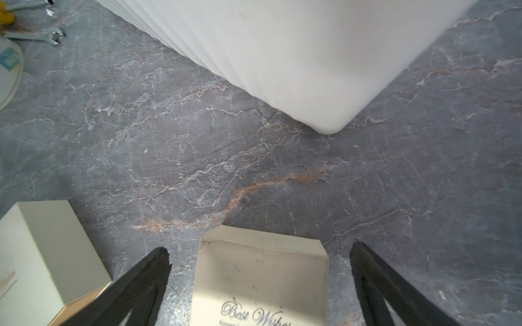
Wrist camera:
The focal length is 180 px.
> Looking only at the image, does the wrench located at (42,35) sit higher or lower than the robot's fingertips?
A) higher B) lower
A)
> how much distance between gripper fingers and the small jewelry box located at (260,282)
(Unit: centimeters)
2.1 centimeters
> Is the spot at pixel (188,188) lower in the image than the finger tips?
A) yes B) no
B)
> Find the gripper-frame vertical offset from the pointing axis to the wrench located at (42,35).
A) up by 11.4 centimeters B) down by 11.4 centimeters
A)
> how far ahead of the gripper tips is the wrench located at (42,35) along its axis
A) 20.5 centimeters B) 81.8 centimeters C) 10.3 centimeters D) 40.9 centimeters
A)
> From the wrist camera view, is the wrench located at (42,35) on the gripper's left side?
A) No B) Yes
B)
